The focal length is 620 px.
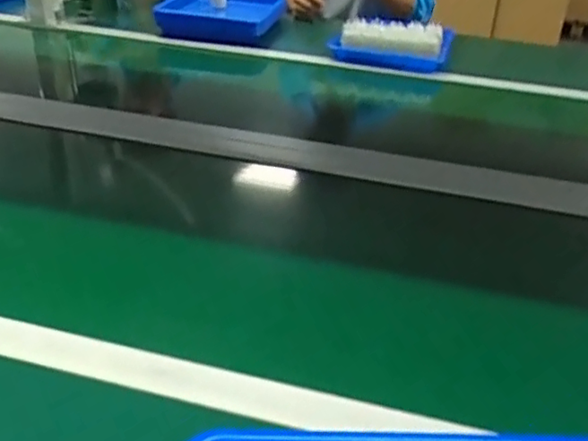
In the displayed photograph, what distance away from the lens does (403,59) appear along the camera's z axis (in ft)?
4.47

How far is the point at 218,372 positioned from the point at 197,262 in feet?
0.87

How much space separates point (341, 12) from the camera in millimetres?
1988

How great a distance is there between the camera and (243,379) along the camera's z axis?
501 millimetres

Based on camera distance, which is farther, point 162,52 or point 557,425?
point 162,52

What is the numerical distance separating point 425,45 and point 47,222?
932 mm

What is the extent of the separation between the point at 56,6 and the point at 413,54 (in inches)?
34.02

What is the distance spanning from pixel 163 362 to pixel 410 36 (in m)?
1.07

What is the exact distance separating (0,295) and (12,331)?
211 millimetres

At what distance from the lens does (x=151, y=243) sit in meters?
0.75

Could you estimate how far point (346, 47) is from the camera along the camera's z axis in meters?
1.39

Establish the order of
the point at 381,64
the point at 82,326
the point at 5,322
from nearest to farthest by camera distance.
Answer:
1. the point at 5,322
2. the point at 82,326
3. the point at 381,64

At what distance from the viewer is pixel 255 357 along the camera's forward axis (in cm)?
76.0

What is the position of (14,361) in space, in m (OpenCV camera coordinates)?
(-0.228, 0.115, 0.504)

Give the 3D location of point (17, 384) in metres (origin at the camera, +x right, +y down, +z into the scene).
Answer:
(-0.217, 0.129, 0.485)

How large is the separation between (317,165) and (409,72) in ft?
1.48

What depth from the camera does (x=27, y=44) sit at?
4.985ft

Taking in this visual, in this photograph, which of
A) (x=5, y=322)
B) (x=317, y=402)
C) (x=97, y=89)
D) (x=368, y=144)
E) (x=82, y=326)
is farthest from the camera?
(x=368, y=144)

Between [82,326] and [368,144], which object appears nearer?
[82,326]

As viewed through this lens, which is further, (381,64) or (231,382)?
(381,64)

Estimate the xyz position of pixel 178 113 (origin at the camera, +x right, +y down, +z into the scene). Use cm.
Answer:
(-46.5, -43.2, 248.9)

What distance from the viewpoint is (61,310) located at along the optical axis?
736mm

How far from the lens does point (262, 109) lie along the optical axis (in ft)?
7.56
